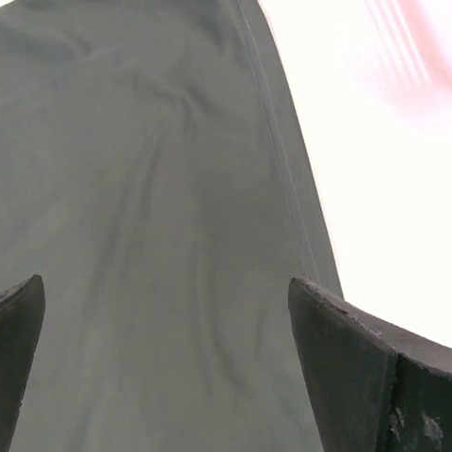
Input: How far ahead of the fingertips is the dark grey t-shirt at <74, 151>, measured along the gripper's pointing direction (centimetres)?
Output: 18.0
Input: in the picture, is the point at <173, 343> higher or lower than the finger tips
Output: lower
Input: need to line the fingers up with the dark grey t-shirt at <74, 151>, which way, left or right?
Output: left
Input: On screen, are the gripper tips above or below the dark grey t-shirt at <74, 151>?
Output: below
